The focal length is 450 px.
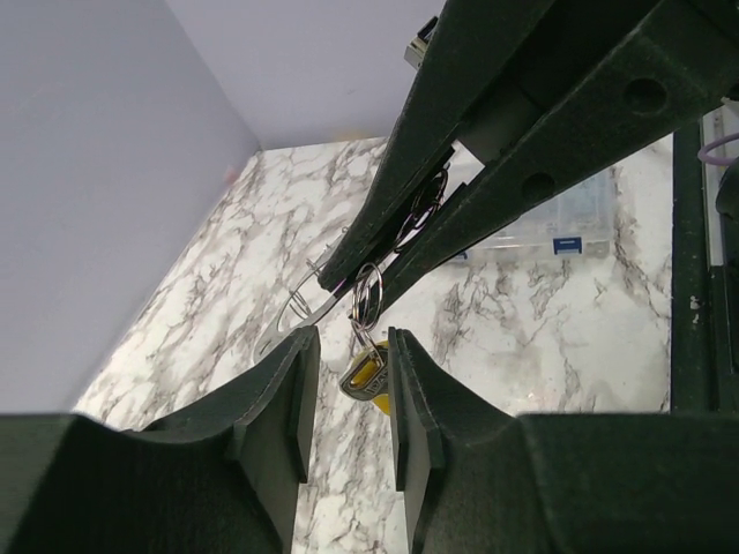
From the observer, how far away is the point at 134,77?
0.689m

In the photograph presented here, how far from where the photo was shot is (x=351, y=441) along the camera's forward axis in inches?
17.47

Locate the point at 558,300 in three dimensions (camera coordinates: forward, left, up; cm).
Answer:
(45.6, -18.7, -1.8)

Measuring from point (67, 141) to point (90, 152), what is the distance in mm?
32

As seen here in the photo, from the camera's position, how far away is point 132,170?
69.7 centimetres

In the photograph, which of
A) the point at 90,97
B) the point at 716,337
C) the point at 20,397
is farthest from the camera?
the point at 90,97

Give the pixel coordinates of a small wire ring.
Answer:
(367, 296)

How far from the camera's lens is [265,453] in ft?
0.272

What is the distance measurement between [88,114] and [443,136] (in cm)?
69.6

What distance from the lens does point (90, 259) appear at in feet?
2.141

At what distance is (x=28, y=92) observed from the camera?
0.570 m

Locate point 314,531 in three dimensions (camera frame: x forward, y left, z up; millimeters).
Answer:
(402, 53, -223)

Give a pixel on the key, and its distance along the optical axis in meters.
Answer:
[366,376], 0.158 meters

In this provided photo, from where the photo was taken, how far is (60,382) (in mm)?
629

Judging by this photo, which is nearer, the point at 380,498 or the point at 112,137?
the point at 380,498

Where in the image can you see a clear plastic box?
(559,222)

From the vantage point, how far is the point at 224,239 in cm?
75.5

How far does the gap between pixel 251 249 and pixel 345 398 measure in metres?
0.331

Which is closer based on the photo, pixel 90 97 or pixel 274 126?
pixel 90 97

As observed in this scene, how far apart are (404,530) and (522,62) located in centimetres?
37.4
